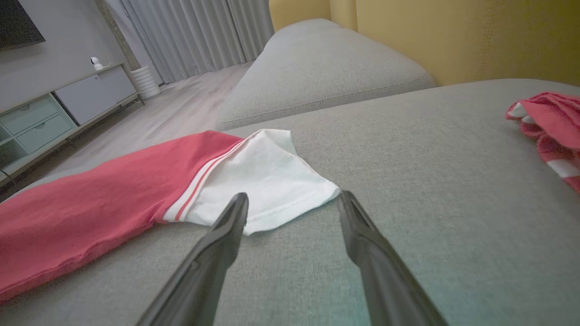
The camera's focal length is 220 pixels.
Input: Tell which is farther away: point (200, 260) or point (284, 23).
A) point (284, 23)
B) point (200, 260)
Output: A
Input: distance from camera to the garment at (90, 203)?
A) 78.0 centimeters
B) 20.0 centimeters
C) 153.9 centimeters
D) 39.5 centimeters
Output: B
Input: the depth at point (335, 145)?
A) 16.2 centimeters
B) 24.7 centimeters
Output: B
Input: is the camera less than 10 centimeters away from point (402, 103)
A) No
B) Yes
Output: A
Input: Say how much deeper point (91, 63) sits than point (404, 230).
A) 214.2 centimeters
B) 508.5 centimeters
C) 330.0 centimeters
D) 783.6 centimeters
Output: A
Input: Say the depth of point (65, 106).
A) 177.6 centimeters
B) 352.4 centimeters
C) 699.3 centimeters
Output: A
